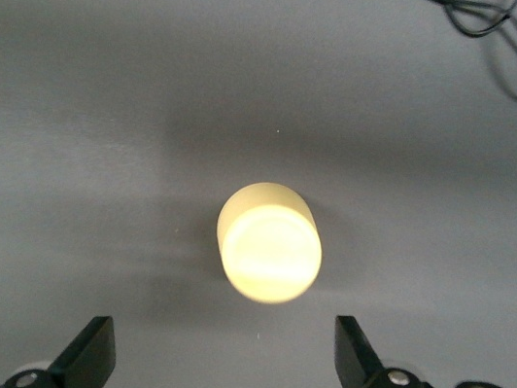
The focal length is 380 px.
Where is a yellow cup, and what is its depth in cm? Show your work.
Pixel: (268, 236)
Edge pixels: (221, 253), (317, 232)
Size in the image = sqrt((317 - 221)**2 + (253 - 232)**2) = 98 px
Actual size ~ 5.7 cm
Distance = focal length * actual size / size in the image = 380 * 5.7 / 98 = 22.1 cm
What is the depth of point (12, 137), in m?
0.295
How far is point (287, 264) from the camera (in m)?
0.215
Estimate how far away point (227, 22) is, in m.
0.288
